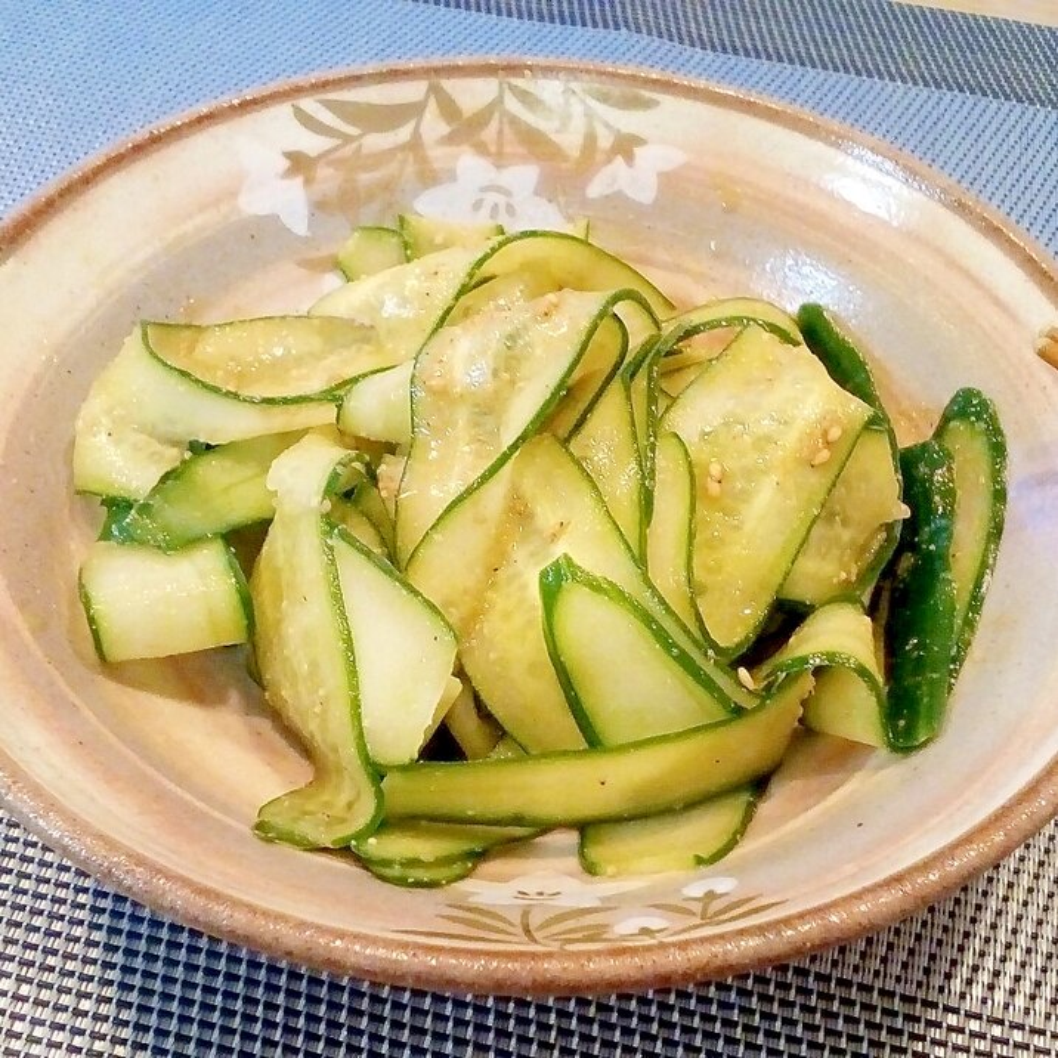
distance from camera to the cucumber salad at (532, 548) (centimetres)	30.9
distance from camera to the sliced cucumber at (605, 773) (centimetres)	28.9
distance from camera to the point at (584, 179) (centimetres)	39.6
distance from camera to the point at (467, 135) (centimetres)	39.6
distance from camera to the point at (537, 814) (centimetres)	29.1
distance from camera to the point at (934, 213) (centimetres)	35.8
